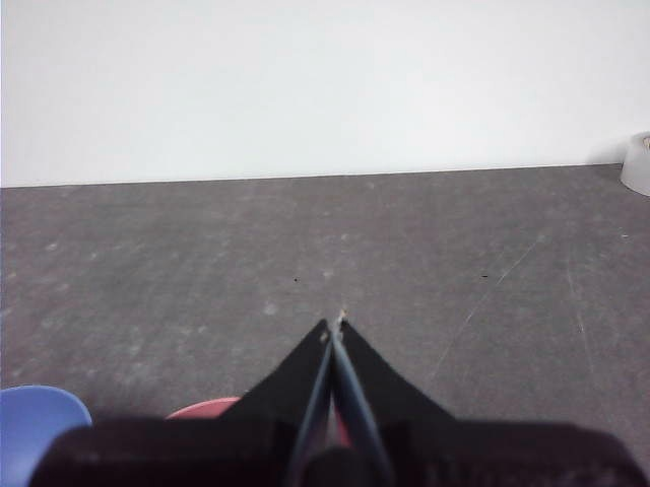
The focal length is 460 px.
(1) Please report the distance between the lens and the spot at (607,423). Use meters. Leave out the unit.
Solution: 0.374
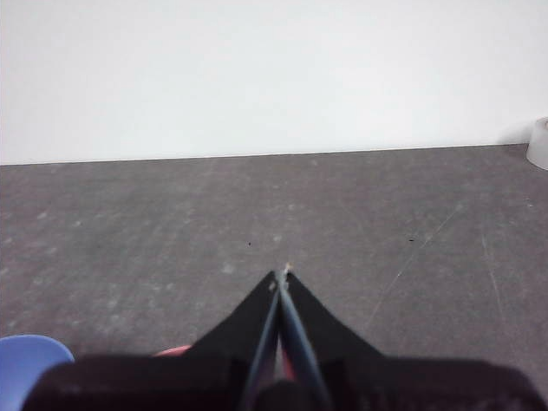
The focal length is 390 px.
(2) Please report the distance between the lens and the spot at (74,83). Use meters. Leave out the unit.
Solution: 0.753
